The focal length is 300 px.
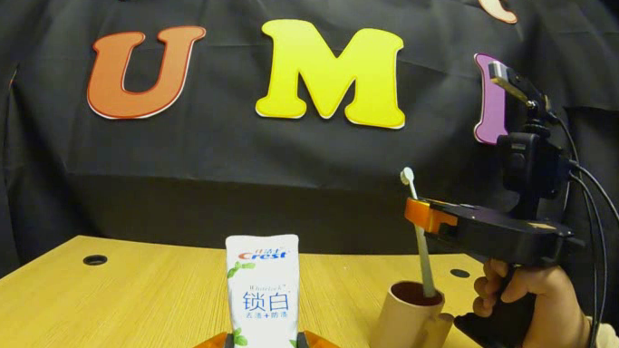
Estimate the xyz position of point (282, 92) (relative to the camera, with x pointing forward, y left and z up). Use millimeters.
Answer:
(618, 54, 205)

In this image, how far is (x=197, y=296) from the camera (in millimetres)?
387

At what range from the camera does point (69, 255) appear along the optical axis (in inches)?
16.56

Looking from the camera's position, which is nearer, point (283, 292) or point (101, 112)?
point (283, 292)

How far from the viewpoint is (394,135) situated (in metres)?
0.67

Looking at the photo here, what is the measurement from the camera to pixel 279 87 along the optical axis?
617mm

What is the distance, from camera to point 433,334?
243mm

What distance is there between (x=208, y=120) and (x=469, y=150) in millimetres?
659

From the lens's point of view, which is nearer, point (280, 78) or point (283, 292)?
point (283, 292)

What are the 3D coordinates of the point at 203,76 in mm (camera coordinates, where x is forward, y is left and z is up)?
(586, 224, 255)

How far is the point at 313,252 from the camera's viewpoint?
663 mm

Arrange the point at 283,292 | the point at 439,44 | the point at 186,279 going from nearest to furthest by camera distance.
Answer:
the point at 283,292 < the point at 186,279 < the point at 439,44

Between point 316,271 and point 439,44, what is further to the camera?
point 439,44

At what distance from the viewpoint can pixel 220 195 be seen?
0.60 metres

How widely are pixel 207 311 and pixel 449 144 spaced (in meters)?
0.69

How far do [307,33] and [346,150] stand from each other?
1.087 feet

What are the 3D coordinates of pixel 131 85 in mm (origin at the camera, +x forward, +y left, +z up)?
(546, 389, 248)

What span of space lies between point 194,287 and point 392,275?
0.41 m

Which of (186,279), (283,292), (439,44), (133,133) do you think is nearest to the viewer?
(283,292)

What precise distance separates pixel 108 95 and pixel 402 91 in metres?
0.69

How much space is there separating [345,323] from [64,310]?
1.340 ft

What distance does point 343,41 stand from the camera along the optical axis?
0.64m

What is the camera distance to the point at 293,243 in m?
0.13
